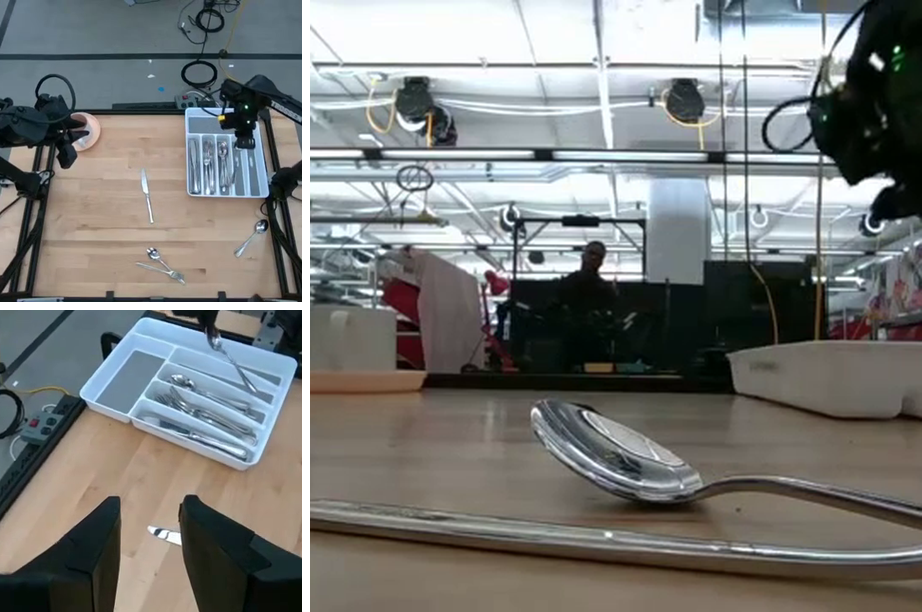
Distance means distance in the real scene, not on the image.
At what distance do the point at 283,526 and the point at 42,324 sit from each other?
2309 mm

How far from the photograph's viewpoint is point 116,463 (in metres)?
0.62

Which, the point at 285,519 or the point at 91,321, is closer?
the point at 285,519

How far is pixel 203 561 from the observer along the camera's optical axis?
0.275ft

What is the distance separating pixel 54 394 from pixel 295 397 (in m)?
1.53

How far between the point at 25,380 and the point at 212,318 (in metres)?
1.72

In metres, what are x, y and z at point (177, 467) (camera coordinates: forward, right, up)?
(0.616, 0.050, -0.012)

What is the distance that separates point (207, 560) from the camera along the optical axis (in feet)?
0.27

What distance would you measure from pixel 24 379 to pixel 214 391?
164.7cm

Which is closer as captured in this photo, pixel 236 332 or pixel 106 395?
pixel 106 395

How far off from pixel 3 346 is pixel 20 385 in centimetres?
45.5

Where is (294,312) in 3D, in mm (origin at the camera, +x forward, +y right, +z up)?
(612, 274, 285)

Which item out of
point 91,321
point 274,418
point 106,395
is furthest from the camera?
point 91,321

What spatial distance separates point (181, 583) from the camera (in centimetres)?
50.5

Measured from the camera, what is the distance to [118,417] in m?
0.65

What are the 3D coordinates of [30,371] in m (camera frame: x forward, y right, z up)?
(1.998, -0.817, 0.605)

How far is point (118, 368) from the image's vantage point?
2.437 ft

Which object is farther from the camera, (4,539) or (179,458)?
(179,458)

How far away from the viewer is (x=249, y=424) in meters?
0.65

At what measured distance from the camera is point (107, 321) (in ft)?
7.41

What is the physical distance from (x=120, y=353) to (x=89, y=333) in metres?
1.64

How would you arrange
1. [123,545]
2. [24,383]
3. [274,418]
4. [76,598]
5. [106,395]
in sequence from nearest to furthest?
1. [76,598]
2. [123,545]
3. [274,418]
4. [106,395]
5. [24,383]

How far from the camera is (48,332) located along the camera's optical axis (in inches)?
86.96
